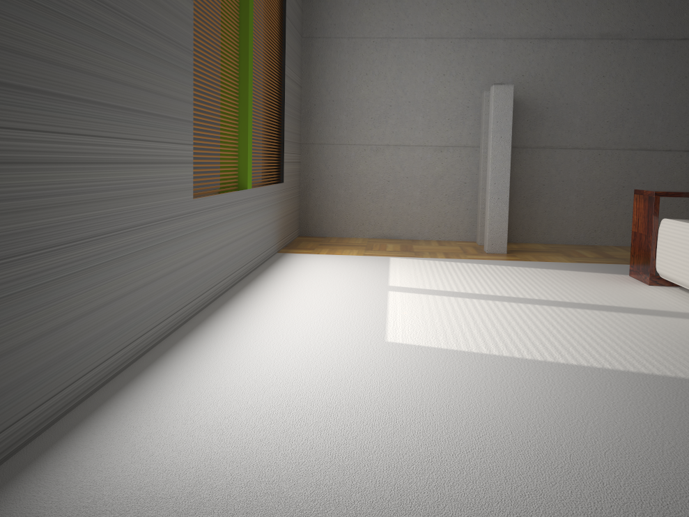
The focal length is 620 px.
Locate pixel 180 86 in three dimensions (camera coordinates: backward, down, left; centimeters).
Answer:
(-308, -87, 84)

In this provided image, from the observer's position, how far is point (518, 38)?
676 cm

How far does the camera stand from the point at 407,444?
200 centimetres

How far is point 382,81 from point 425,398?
17.2 feet

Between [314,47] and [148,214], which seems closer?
[148,214]

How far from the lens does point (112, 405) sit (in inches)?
88.5

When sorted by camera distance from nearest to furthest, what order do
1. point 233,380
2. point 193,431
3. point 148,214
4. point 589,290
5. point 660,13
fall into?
point 193,431 → point 233,380 → point 148,214 → point 589,290 → point 660,13

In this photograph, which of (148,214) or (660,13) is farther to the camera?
(660,13)

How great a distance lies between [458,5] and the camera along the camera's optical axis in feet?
22.1

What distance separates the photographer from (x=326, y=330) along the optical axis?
10.8 ft

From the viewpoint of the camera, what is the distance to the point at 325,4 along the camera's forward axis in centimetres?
686

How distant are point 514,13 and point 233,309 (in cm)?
500

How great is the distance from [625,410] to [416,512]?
109 centimetres

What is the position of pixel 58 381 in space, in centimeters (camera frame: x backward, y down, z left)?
(-210, 41, 96)

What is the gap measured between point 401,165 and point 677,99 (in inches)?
123

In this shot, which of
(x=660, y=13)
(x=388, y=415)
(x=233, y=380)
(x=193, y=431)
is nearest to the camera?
(x=193, y=431)

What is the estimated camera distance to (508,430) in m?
2.12

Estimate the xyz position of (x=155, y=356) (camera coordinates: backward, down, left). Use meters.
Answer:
(-2.80, 0.44, 0.85)

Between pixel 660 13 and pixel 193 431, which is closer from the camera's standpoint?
pixel 193 431

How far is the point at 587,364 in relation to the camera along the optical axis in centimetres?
282

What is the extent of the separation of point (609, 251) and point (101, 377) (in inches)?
222

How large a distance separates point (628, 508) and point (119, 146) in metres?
2.13

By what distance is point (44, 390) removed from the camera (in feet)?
6.62
